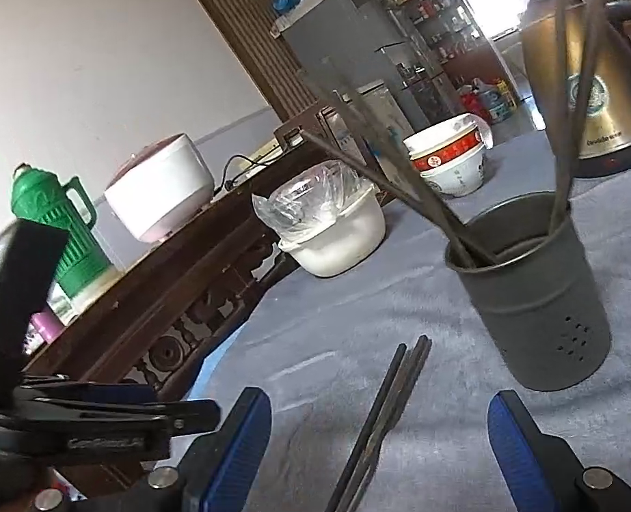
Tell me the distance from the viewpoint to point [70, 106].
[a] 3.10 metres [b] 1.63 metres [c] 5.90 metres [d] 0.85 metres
b

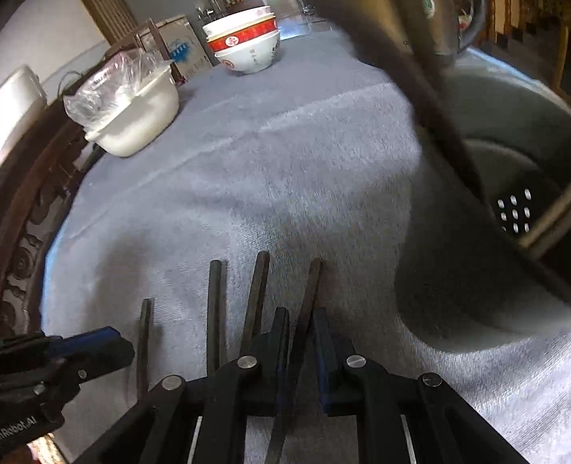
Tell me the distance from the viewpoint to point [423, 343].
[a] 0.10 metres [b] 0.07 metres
a

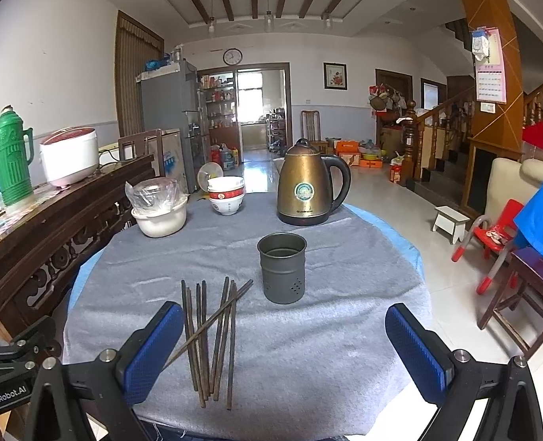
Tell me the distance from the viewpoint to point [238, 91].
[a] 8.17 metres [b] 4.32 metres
b

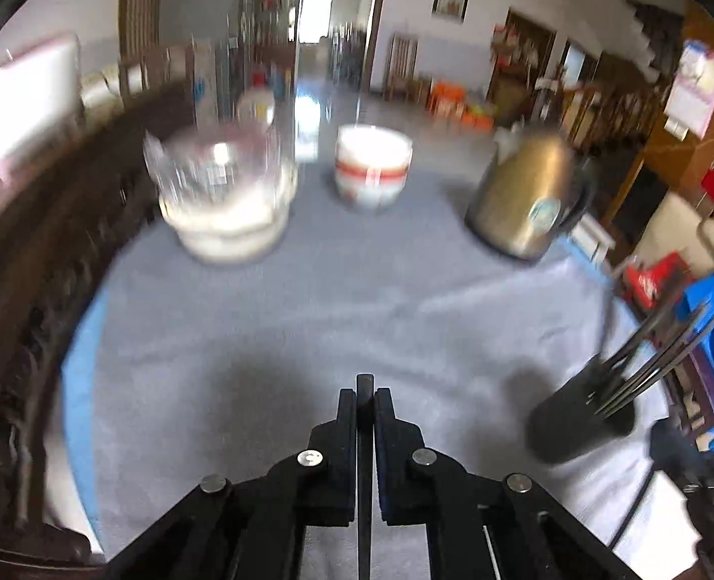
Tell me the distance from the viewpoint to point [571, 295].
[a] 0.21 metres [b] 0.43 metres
b

